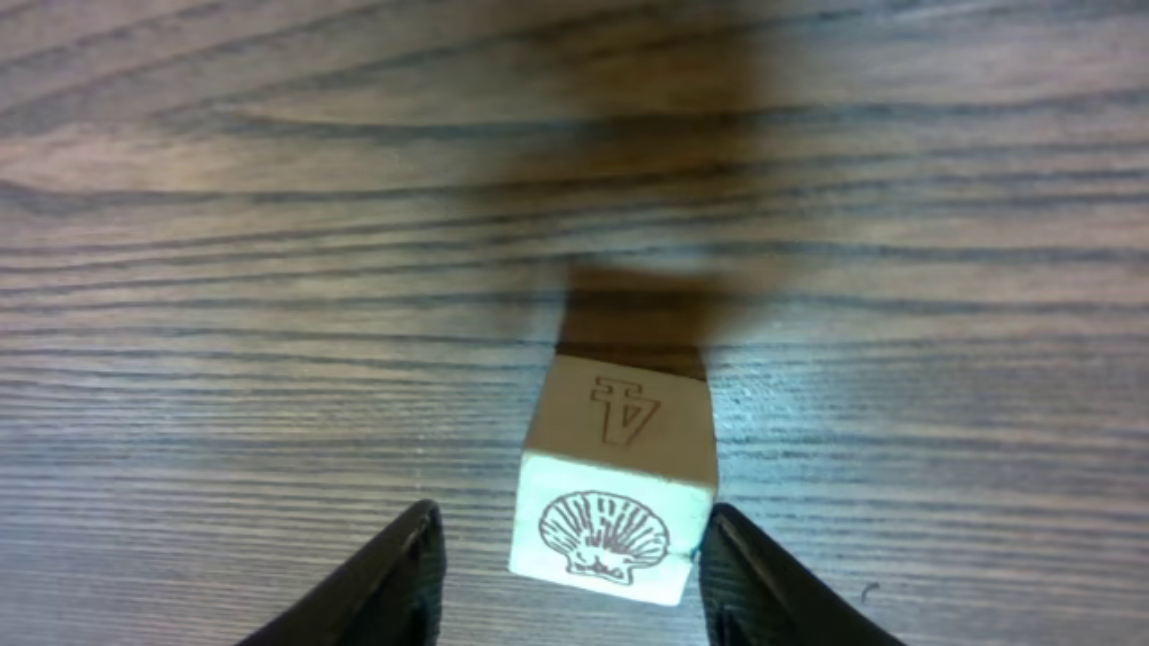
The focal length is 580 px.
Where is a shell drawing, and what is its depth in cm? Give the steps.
Location: (600, 528)
Edges: (539, 522), (667, 550)
Apparent size = sqrt((667 - 539)**2 + (550 - 522)**2) = 131 px
Real size ~ 2.2 cm
Distance from the camera = focal length * real size / apparent size = 580 * 2.2 / 131 = 9.7 cm
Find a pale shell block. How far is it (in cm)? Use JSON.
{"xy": [620, 460], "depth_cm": 9.2}
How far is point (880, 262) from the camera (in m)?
0.098
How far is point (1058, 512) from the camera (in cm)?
11.5
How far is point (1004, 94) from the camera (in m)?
0.084
